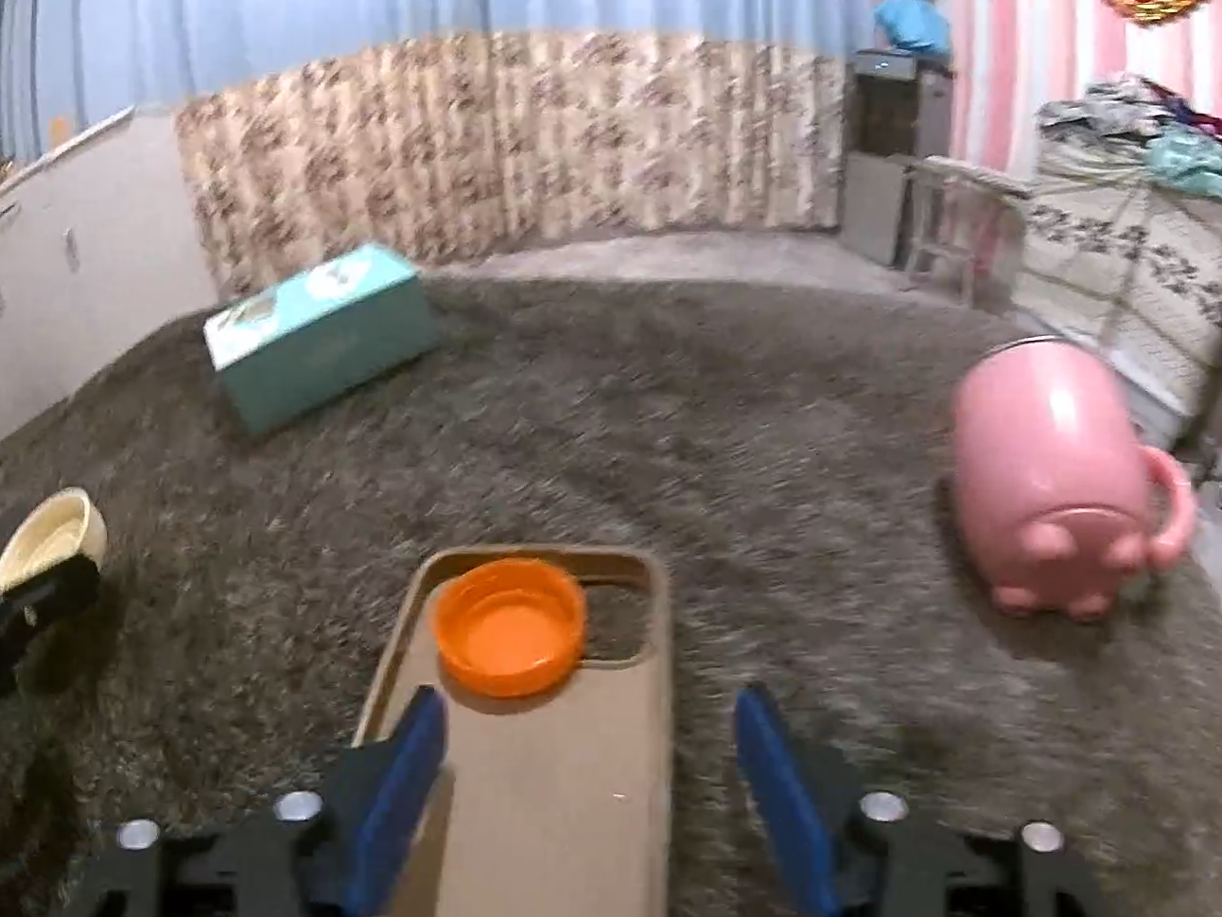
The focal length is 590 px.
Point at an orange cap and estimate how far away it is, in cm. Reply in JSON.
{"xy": [511, 624], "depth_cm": 15.7}
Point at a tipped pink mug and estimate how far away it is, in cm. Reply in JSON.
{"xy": [1059, 496], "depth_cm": 12.5}
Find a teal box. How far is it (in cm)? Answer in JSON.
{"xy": [322, 335], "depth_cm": 24.0}
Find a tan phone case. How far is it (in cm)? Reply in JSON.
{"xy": [539, 846], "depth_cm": 11.6}
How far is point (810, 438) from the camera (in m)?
0.218
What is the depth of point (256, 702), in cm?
14.6
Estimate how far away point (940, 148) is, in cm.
173.2
